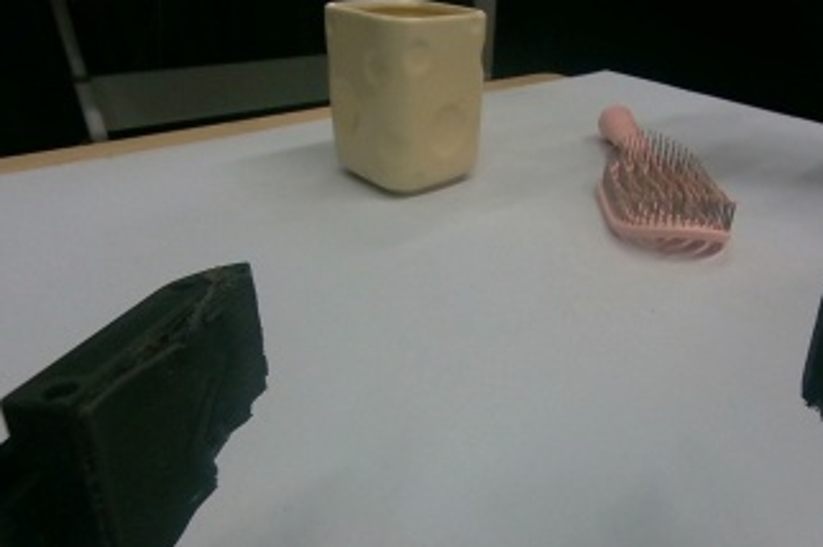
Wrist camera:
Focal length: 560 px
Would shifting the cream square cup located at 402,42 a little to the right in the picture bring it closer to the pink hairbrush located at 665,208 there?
yes
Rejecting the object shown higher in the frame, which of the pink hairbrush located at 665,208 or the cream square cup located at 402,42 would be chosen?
the pink hairbrush
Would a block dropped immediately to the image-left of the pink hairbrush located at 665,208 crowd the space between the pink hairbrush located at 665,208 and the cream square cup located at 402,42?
yes
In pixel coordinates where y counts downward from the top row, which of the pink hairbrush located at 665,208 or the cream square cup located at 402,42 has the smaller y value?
the cream square cup
